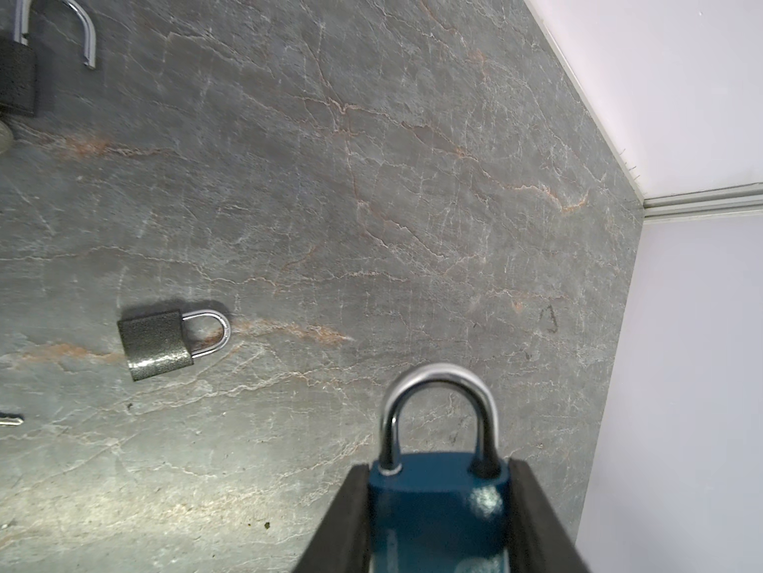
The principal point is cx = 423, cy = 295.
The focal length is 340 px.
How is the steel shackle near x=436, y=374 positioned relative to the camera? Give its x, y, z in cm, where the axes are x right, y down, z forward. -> 0.1, 1.9, 8.4
